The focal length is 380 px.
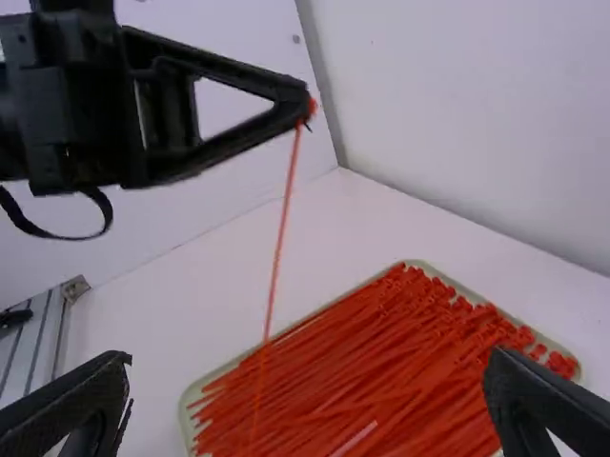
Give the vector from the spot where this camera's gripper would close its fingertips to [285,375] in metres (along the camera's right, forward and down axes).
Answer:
(-0.025, 0.345, 0.134)

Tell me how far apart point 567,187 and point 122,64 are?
506 millimetres

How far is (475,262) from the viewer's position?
52.5 cm

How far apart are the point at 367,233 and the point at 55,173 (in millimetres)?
556

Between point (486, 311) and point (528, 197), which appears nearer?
point (486, 311)

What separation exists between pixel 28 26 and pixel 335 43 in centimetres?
71.1

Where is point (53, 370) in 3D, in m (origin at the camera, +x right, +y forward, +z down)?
(-0.374, 0.548, 0.205)

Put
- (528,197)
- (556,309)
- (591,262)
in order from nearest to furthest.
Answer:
(556,309) → (591,262) → (528,197)

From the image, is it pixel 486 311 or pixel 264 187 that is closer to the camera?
pixel 486 311

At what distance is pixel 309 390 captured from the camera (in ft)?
1.350

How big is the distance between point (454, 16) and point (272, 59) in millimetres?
383

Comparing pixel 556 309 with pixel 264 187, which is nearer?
pixel 556 309

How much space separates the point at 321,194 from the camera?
830 millimetres

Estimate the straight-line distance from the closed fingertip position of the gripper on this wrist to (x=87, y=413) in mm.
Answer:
50

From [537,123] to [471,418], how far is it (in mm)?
354

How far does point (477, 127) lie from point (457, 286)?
0.236 metres

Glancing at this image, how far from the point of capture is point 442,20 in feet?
1.668

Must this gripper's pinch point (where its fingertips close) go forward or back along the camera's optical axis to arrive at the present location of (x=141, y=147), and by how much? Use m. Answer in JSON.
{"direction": "forward", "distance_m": 0.060}

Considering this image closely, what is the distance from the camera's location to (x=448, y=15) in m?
0.496

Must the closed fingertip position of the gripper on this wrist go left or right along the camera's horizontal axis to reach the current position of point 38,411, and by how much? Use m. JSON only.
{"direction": "left", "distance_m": 0.048}

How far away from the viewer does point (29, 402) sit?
67 mm

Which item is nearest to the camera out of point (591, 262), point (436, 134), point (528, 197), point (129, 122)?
point (129, 122)

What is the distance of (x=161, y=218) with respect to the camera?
773 mm

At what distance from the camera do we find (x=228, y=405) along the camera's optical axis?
1.414ft

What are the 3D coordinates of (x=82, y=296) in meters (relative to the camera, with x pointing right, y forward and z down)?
(-0.449, 0.745, 0.128)

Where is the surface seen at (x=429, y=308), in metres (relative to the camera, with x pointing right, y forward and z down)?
(0.148, 0.450, 0.092)

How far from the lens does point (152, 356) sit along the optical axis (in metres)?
0.543
